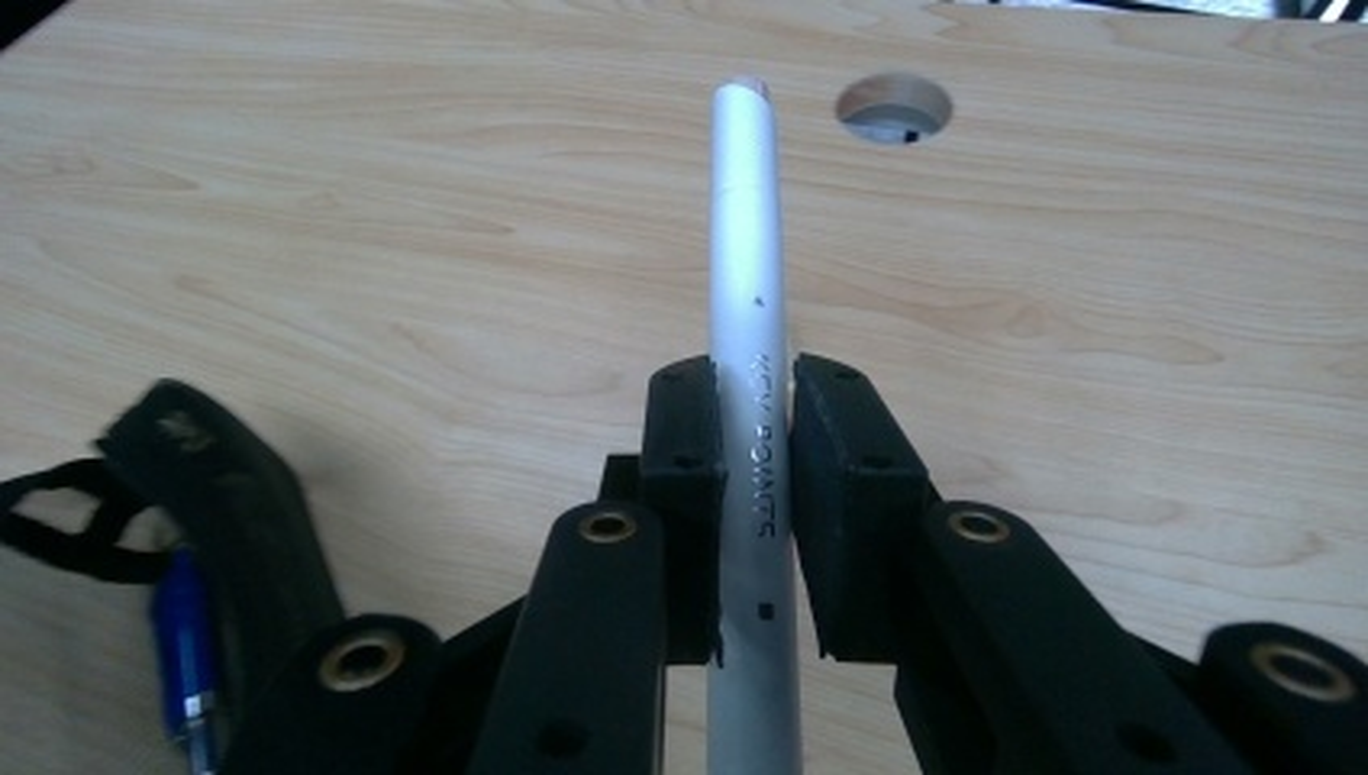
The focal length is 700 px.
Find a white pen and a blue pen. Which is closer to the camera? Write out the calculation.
White pen: at (753, 673), depth ≈ 8.2 cm
Blue pen: at (182, 621), depth ≈ 20.9 cm
Comparison: 8.2 < 20.9
Closer: white pen
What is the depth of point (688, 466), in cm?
7.6
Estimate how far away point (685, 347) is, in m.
0.252
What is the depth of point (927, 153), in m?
0.289
